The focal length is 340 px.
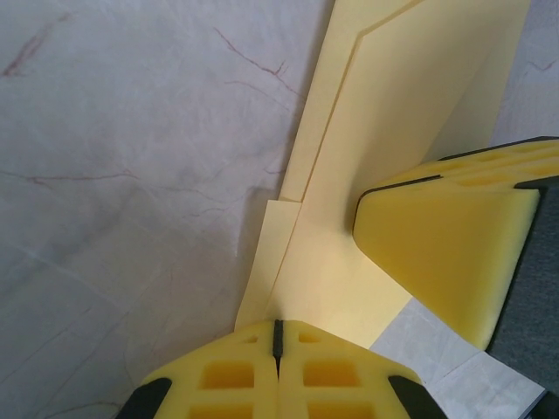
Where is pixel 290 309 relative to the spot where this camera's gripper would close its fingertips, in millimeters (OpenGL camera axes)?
(4, 8, -2)

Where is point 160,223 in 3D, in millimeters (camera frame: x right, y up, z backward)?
(-23, -3, -70)

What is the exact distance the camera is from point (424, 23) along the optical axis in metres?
0.10

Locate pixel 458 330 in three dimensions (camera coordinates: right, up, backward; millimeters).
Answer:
(39, -25, -72)

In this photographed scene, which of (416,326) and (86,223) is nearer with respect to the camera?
(86,223)

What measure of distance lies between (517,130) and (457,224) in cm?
11.4

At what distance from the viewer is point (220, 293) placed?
8.2cm

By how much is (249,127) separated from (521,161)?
0.224ft

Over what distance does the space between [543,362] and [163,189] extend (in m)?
0.08

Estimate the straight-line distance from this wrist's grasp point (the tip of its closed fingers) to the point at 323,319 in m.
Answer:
0.02

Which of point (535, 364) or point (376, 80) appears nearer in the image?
point (535, 364)

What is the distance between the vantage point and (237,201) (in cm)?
7.9

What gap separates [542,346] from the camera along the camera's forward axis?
65mm

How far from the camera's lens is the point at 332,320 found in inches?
4.18

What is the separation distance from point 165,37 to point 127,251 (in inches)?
1.62

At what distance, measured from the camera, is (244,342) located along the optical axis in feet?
0.25

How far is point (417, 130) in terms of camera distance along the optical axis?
0.358 ft

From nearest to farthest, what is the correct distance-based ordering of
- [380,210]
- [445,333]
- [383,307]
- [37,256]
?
[37,256] → [380,210] → [383,307] → [445,333]

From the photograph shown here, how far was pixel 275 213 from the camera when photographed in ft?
0.28

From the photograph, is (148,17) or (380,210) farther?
(380,210)

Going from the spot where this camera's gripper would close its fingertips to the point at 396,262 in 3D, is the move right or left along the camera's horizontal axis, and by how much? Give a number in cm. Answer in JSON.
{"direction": "right", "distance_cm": 2.9}

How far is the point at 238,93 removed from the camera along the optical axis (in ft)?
0.24

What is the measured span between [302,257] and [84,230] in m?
0.05

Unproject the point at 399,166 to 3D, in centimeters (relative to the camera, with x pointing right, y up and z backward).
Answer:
(3.9, 1.4, -10.8)

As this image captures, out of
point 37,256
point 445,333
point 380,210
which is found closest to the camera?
point 37,256

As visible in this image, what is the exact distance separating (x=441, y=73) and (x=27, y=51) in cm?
11.0

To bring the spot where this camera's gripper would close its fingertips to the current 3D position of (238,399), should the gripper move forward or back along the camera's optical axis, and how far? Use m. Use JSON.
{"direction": "back", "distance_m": 0.036}
